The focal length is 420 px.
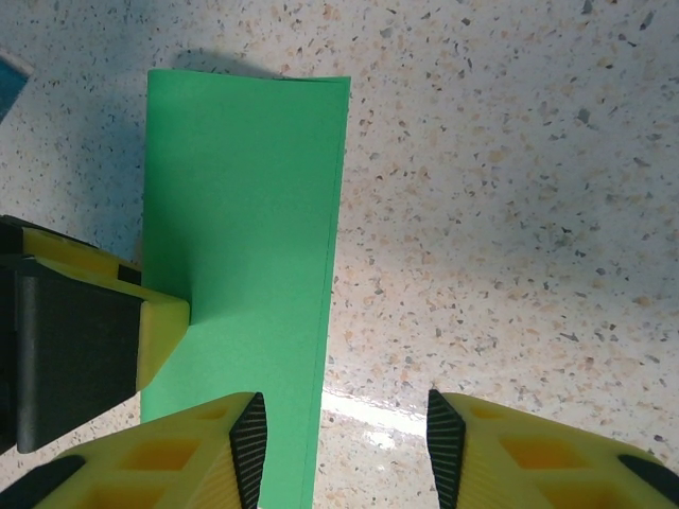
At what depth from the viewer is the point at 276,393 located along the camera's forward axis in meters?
0.181

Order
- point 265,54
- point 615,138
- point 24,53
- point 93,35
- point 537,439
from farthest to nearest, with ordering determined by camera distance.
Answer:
point 24,53 > point 93,35 > point 265,54 > point 615,138 > point 537,439

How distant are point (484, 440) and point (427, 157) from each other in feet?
0.334

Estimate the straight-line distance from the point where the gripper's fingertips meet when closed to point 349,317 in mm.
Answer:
72

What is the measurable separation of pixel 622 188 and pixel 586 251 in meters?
0.021

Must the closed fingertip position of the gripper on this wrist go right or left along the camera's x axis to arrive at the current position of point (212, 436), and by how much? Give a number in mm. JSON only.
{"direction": "left", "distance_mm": 23}

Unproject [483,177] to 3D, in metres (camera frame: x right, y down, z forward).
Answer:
(0.047, -0.027, 0.138)

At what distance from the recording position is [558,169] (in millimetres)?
128

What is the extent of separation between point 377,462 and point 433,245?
0.296ft

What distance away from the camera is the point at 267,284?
0.576 feet

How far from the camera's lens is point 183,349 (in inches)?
7.52

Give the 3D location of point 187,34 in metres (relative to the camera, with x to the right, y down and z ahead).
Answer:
(-0.069, -0.101, 0.184)

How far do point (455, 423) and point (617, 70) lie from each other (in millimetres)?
113

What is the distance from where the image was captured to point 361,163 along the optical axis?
0.156m

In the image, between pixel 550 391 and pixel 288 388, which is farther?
pixel 288 388

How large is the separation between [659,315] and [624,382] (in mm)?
23

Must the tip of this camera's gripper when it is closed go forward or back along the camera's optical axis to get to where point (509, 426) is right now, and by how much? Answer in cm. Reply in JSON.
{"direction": "back", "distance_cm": 2.1}

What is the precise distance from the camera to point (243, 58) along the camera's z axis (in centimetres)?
17.3

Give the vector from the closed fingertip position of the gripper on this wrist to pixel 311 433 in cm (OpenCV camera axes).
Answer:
(-1.4, 4.0, 8.4)

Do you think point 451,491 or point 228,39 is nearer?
point 451,491

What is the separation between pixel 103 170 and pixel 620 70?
0.746 feet

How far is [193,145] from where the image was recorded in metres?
0.179

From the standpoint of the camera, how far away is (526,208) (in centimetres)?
13.3

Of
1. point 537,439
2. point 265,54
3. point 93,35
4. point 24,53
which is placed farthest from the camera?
point 24,53

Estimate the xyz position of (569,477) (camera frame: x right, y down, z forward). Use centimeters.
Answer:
(3.2, 3.1, 5.7)

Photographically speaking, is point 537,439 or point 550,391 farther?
point 550,391

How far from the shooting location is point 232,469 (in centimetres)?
7.0
